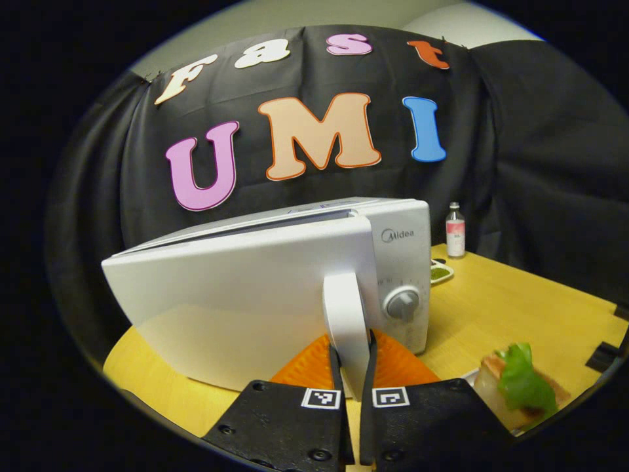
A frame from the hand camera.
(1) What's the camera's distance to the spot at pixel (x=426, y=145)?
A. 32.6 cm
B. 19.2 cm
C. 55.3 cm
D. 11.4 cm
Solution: C
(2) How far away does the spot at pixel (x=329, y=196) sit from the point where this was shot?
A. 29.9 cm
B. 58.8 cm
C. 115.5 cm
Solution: B
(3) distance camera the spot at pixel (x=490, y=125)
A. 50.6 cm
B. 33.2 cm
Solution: A
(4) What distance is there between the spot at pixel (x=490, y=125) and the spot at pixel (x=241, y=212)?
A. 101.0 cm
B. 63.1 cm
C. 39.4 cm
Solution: A
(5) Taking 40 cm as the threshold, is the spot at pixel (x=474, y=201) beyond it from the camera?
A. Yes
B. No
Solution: A
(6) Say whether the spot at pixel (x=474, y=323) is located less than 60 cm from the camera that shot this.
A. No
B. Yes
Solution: B
